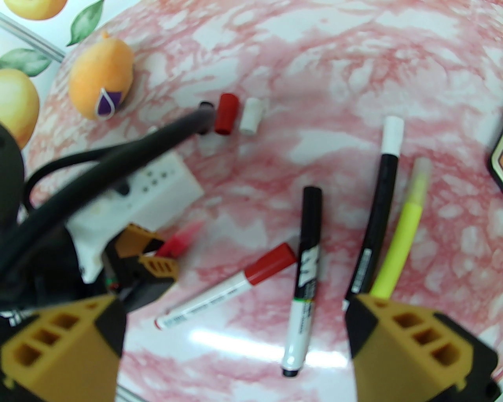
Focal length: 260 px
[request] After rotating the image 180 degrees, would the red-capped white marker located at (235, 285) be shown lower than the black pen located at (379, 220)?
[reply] no
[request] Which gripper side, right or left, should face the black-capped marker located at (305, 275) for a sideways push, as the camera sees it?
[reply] right
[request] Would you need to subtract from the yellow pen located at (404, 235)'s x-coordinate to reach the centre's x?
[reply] yes
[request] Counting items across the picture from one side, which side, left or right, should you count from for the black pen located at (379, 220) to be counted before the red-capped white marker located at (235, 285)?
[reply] right
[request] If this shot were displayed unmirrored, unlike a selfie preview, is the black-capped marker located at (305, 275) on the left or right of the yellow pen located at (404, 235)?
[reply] left
